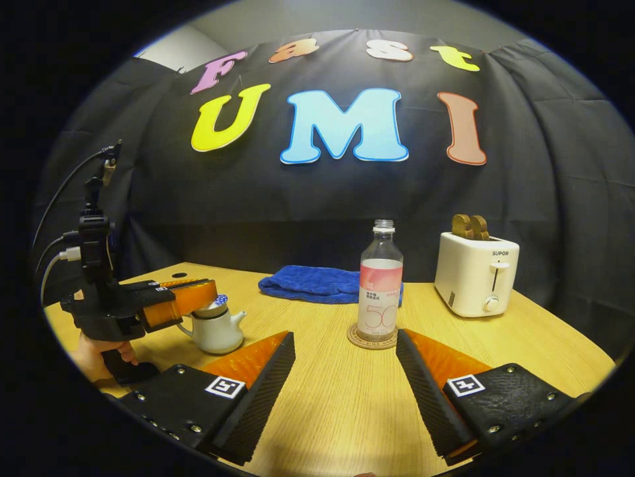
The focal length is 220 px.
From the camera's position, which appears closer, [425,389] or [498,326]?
[425,389]

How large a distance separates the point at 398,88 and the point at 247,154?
1.826 ft

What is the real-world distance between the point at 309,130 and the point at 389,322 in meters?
0.59

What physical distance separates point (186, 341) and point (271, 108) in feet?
2.42

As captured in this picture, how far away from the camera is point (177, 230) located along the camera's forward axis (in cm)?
65.8

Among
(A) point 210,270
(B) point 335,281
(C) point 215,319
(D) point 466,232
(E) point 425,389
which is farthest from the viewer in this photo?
(A) point 210,270

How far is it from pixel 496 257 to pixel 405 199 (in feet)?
1.04

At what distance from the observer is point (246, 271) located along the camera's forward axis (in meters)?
0.67

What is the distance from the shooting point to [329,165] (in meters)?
0.55

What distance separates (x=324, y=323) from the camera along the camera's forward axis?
0.34m

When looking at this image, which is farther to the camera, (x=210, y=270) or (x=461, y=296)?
(x=210, y=270)

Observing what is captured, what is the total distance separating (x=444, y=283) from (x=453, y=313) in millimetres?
88

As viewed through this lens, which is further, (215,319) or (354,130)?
(354,130)

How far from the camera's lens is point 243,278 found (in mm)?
595

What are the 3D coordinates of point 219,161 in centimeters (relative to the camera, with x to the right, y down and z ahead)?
(-34.1, -29.4, 61.6)

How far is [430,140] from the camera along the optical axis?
0.49m

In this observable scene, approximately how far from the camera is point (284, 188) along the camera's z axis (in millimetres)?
584

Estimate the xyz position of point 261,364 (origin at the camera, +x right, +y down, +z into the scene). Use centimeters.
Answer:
(-3.4, 7.8, 9.4)

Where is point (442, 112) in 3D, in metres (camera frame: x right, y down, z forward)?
(0.379, -0.467, 0.469)

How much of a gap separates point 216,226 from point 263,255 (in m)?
0.21

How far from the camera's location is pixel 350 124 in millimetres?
527

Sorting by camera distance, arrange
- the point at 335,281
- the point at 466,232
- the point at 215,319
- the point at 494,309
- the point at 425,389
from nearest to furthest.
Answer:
1. the point at 425,389
2. the point at 215,319
3. the point at 494,309
4. the point at 466,232
5. the point at 335,281

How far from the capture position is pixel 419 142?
1.631ft
